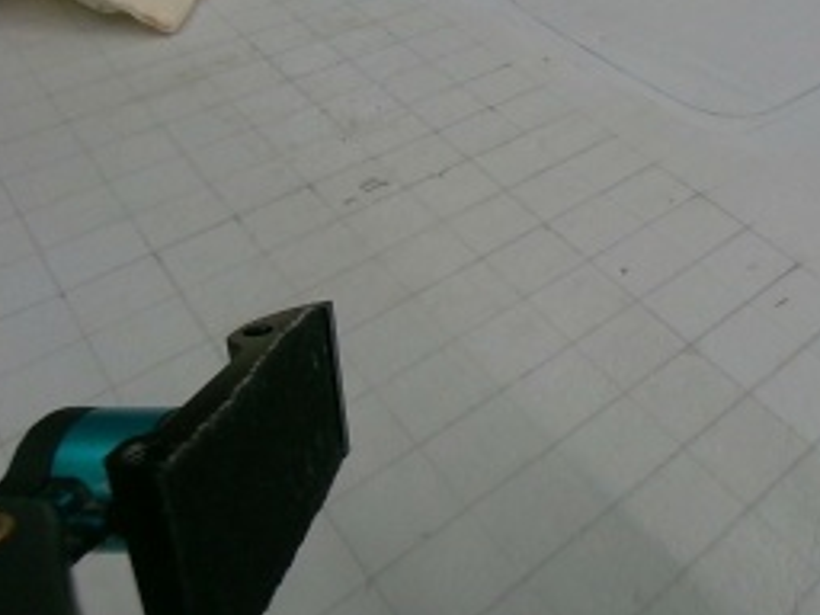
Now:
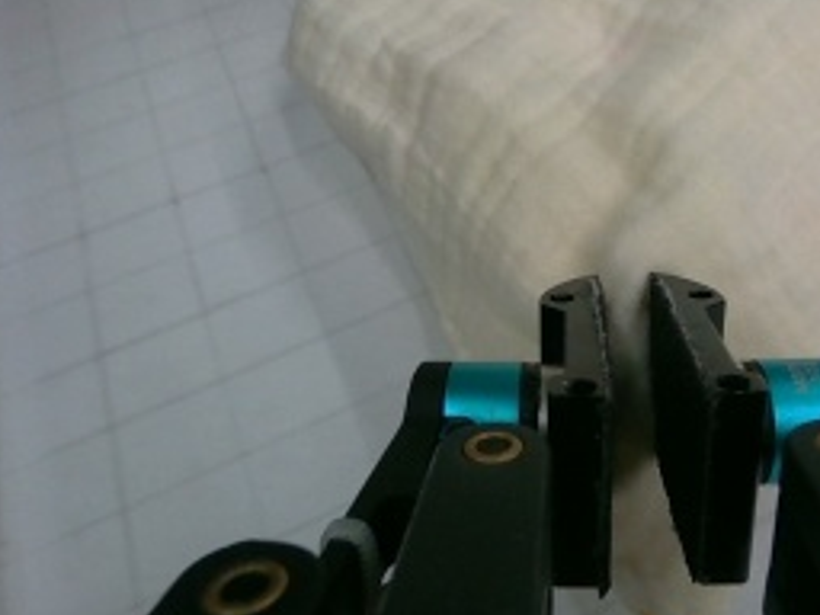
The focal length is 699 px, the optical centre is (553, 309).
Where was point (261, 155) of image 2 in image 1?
[58, 280]
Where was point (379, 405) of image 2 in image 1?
hidden
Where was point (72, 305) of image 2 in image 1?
out of view
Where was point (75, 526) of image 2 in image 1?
out of view
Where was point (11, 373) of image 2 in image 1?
out of view
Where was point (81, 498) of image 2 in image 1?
out of view
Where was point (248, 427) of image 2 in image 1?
hidden
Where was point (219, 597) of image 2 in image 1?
on the gripper
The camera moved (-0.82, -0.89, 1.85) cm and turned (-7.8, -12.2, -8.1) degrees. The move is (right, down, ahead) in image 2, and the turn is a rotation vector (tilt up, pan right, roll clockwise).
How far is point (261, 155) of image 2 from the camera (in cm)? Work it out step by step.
In image 1: (58, 280)
Lens distortion: small
Corrected for the turn = (58, 280) rotated by (7.8, 12.2, 8.1) degrees = (261, 139)
Shift in y = 139 - 155 = -16 px
Pixels from centre = 139 - 309 = -170 px
Depth = (focal length * move down - pixels from centre * move ahead) / shift = (699 * (-0.89) - (-170) * 1.85) / (-16) = (-622.11 - (-314.5)) / (-16) = -307.61 / (-16) = 19.2 cm
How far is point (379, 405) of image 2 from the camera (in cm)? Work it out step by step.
In image 1: hidden, so can't triangulate
Depth by eye ~ 14.5 cm
